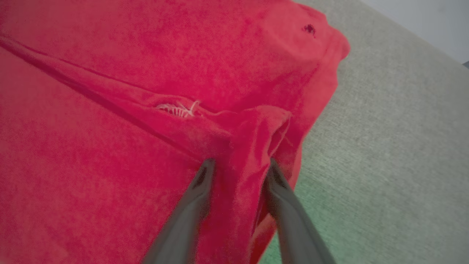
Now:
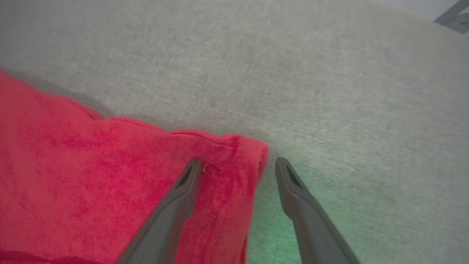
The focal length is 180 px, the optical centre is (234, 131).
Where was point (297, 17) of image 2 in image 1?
[353, 29]
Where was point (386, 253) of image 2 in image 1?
out of view
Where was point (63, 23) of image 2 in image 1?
out of view
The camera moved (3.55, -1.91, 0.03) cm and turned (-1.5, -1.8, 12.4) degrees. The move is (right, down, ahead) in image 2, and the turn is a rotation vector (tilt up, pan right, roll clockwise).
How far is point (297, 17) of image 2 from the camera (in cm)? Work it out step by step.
In image 1: (353, 29)
Lens distortion: small
With the camera's turn undone = (353, 29) rotated by (1.5, 1.8, -12.4) degrees = (337, -4)
Parallax in x = 337 - 297 = 40 px
Pixels from centre = 337 - 234 = 103 px
Depth = (focal length * move right - pixels from centre * move ahead) / parallax = (180 * 3.55 - 103 * 0.03) / 40 = (639 - 3.09) / 40 = 635.91 / 40 = 15.9 cm
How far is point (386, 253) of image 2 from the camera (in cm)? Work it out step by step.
In image 1: out of view, so can't triangulate
Depth ~ 11.0 cm
